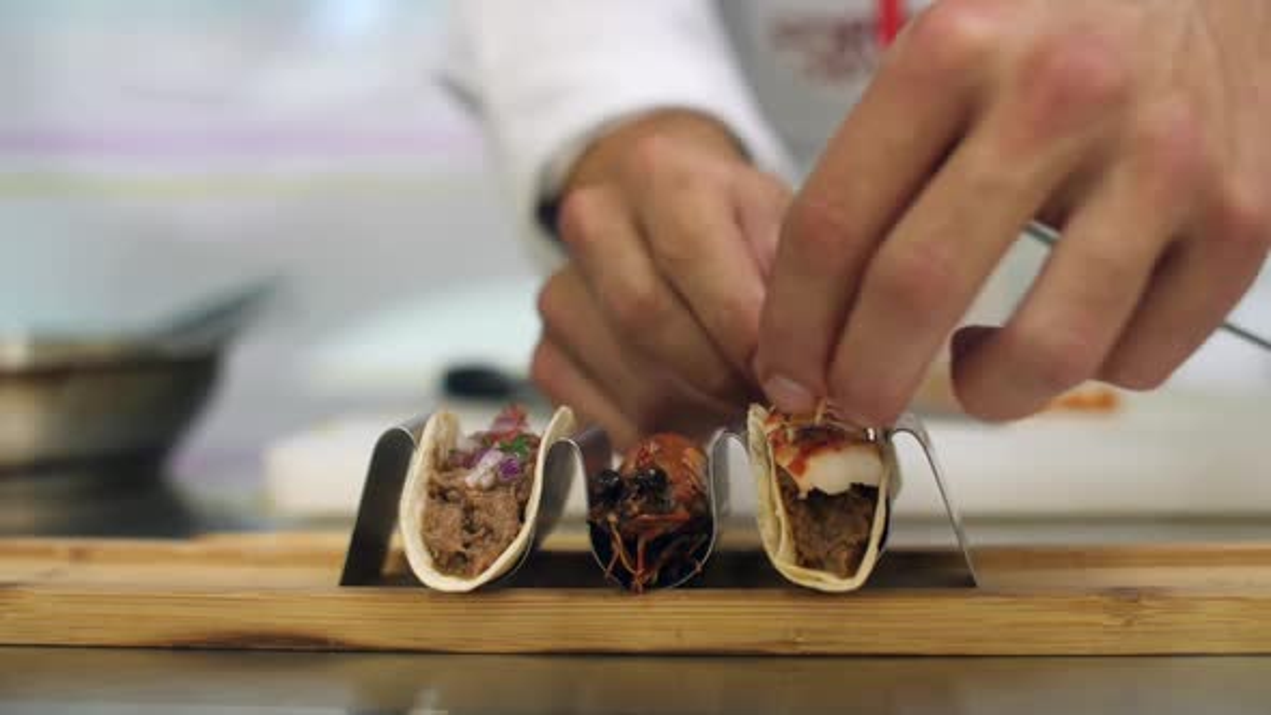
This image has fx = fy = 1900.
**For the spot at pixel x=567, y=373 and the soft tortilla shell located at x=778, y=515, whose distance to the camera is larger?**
The spot at pixel x=567, y=373.

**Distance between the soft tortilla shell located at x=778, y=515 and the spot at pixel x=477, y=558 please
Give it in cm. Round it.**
8 cm.

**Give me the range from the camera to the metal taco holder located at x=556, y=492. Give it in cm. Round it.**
52 cm.

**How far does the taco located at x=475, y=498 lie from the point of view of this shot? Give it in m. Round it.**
0.48 m.

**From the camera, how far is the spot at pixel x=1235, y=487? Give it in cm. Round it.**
66 cm.

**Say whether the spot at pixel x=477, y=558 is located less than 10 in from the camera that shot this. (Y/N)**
N.

